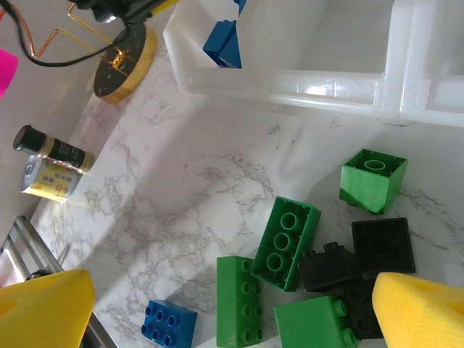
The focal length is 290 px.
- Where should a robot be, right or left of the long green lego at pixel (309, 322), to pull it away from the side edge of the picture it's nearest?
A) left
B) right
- A
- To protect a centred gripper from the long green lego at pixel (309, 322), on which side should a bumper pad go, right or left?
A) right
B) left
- A
